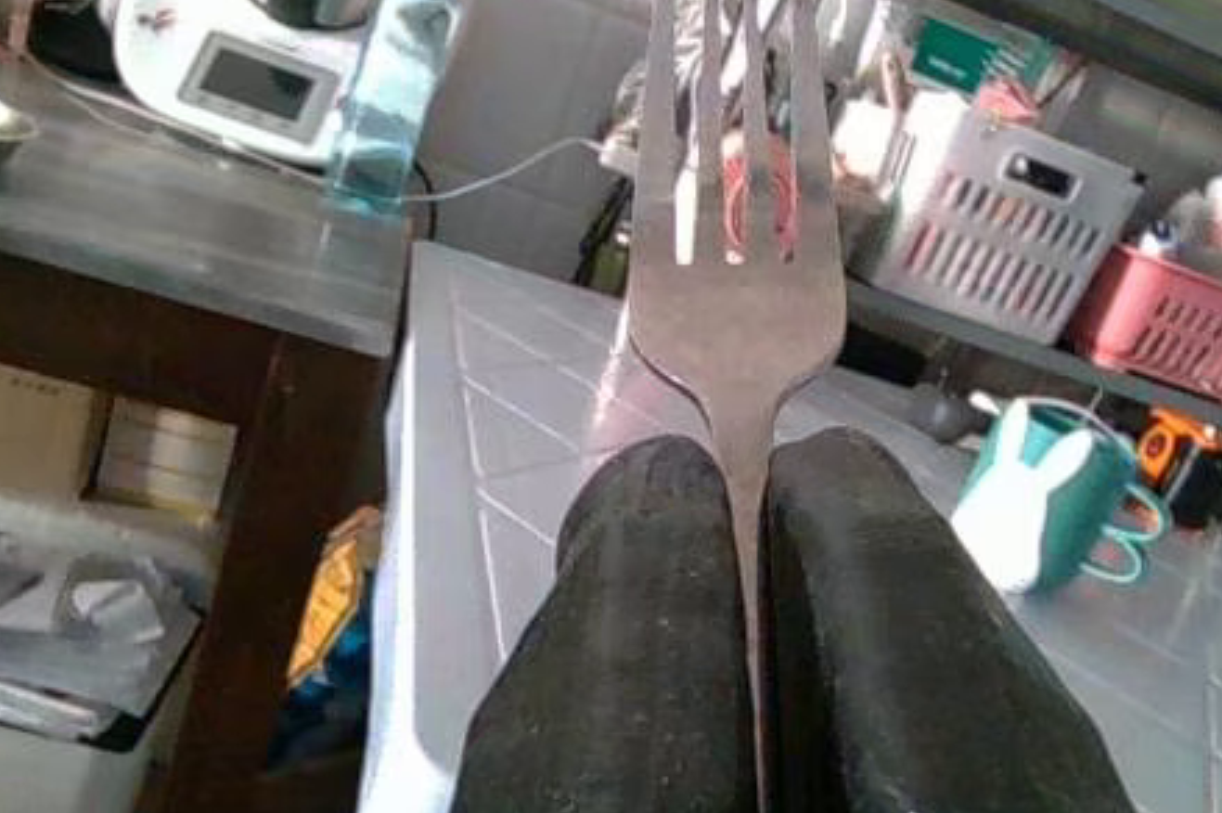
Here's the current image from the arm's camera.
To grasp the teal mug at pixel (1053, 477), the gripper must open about 4.0 inches.
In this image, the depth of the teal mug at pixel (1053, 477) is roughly 24.2 inches.
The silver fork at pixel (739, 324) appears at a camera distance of 4.6 inches.
